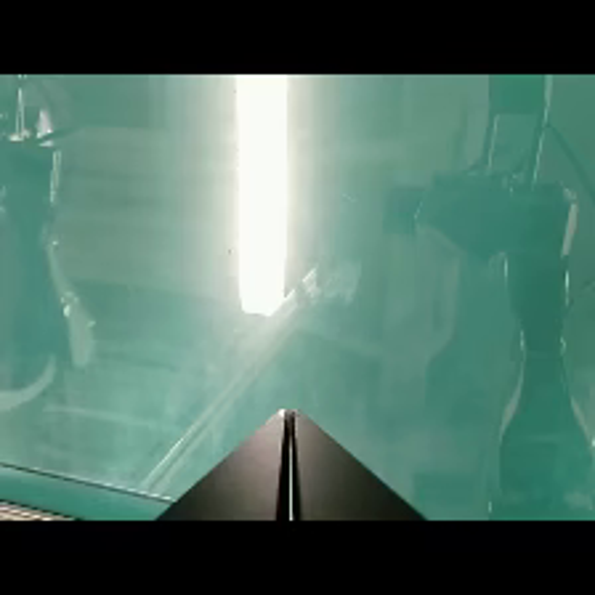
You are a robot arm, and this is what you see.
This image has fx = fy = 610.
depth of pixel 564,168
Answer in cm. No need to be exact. Approximately 27 centimeters.
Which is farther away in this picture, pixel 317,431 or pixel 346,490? Pixel 317,431.
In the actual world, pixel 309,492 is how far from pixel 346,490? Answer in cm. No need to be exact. Approximately 1 centimeter.
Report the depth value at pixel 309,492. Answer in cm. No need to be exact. Approximately 12 centimeters.
